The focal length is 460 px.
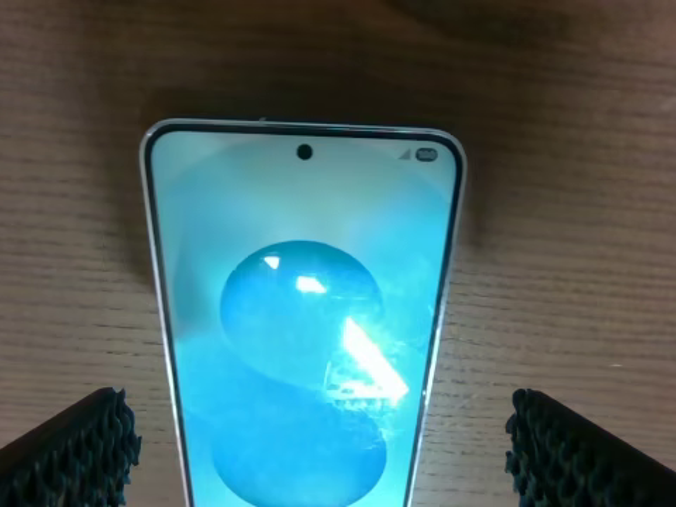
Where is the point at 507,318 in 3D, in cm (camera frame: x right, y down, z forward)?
(4.7, 1.8, 12.8)

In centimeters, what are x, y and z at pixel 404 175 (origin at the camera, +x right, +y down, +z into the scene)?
(1.5, -1.7, 10.1)

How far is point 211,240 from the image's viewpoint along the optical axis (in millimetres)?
104

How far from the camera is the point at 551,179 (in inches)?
4.40

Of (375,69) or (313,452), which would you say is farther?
(313,452)

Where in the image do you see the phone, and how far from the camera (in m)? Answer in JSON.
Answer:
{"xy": [316, 421], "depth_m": 0.126}

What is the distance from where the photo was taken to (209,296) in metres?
0.110

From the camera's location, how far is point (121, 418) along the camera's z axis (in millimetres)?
94

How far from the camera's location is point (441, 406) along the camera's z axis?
0.140m

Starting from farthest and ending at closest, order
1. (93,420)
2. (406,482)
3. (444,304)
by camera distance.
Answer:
(406,482) > (444,304) > (93,420)

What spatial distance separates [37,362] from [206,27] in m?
0.101

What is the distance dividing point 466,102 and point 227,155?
0.054 meters

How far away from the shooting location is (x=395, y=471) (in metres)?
0.136

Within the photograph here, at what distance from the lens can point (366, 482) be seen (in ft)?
0.453

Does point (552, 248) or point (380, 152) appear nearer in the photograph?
point (380, 152)

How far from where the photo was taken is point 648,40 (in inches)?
3.93

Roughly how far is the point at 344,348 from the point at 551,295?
2.31 inches

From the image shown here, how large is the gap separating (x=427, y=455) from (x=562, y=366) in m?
0.051
